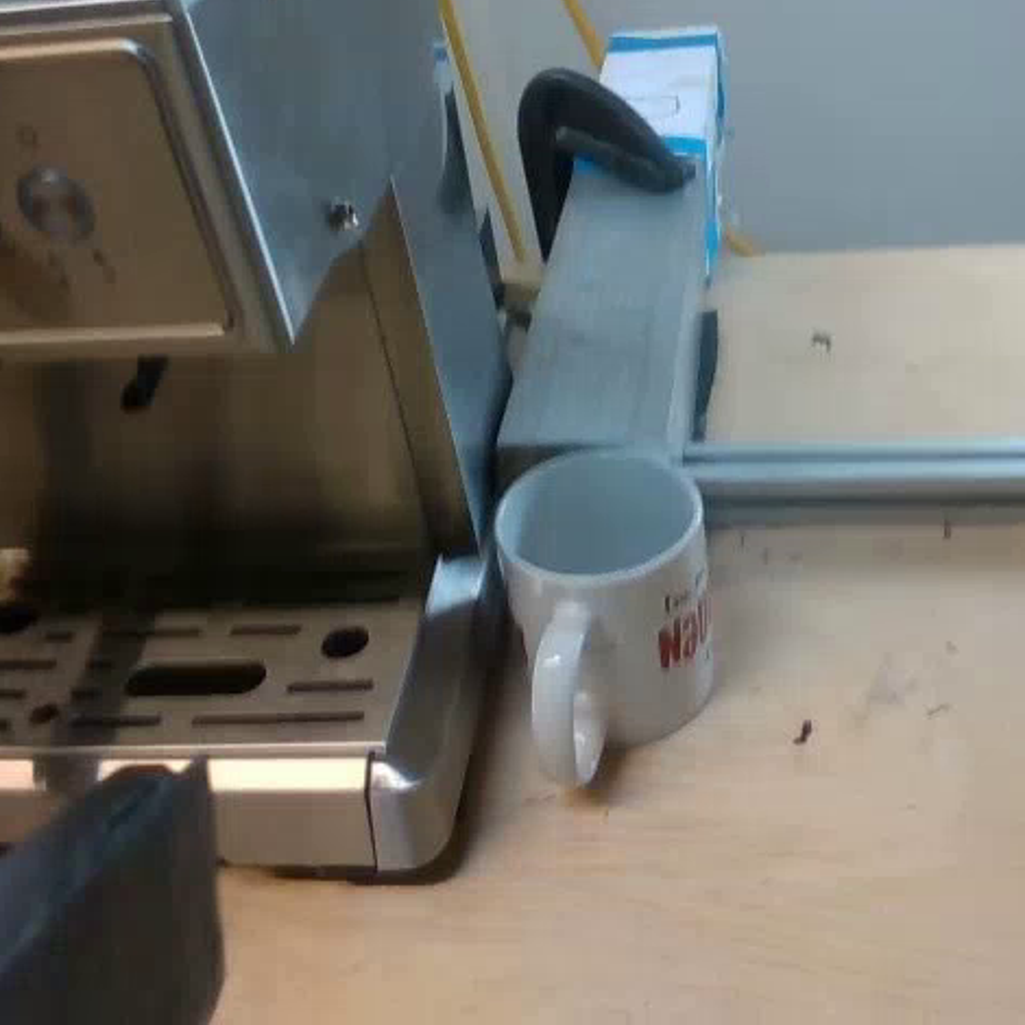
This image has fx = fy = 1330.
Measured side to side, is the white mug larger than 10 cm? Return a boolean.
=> false
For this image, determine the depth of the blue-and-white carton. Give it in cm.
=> 88.5 cm
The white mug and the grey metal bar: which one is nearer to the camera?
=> the white mug
